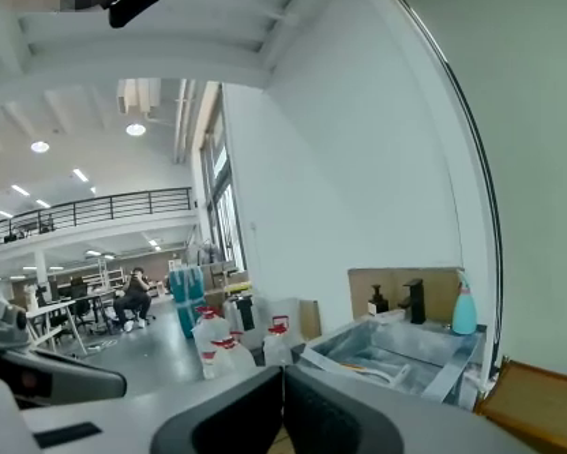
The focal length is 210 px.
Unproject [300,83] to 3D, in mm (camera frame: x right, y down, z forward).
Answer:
(113, -1036, 1386)

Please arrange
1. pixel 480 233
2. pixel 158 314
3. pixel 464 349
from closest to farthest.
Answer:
1. pixel 464 349
2. pixel 480 233
3. pixel 158 314

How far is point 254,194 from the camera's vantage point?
7.112ft

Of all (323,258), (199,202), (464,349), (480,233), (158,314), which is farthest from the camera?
(199,202)

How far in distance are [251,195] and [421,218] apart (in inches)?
69.83

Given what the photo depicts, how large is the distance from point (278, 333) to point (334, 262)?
0.552 metres

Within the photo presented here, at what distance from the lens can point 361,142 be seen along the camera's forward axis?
39.18 inches

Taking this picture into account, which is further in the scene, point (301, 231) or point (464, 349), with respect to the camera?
point (301, 231)

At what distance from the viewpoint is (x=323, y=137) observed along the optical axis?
123.4cm

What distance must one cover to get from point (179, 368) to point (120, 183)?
563.0 cm

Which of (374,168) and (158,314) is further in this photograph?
(158,314)

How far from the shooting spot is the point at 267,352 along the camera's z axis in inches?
43.34

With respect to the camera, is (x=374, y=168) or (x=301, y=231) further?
(x=301, y=231)

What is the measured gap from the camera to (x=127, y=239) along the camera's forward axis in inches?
200.21

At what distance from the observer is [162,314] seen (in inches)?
137.96

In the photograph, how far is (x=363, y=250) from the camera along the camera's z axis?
101.6cm

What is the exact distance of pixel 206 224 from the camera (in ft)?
17.290

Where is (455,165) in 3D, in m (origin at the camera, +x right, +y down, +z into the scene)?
(0.605, -0.247, 0.608)

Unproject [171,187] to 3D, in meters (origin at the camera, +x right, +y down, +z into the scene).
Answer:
(-3.199, -1.218, 5.606)

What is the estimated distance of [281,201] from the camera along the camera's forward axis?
5.606ft

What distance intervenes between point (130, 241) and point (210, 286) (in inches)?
163.68

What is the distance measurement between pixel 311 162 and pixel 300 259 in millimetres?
690

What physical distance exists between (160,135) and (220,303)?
5470 mm
